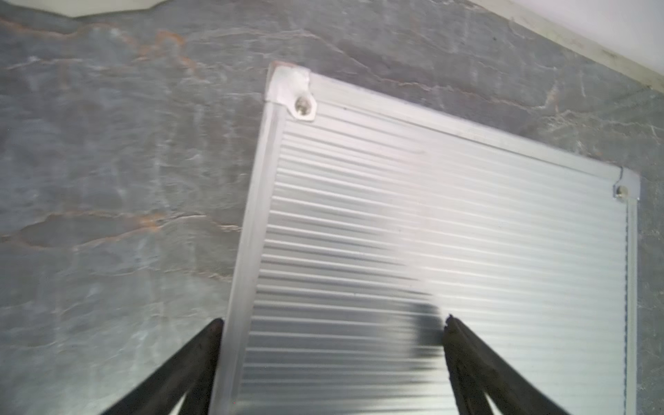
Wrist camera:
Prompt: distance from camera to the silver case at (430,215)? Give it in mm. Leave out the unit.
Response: 93

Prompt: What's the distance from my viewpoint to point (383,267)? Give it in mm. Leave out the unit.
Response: 89

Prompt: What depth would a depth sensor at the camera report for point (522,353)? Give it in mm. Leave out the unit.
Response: 104

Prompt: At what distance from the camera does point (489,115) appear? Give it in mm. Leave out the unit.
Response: 187

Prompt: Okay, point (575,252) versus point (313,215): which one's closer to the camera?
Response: point (313,215)

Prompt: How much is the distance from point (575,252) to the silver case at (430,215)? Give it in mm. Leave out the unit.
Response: 79

